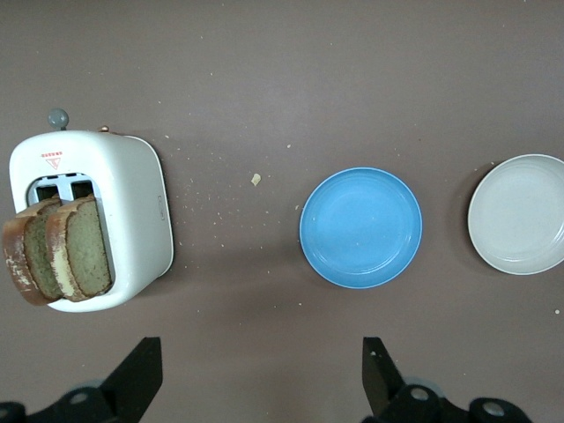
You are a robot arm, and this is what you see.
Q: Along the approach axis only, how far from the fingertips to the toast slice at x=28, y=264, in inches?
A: 6.9
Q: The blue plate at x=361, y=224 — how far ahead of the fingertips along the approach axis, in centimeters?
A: 40.6
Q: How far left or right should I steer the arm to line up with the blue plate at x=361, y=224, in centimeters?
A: right by 13.7
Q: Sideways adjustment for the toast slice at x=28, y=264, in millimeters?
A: left by 247
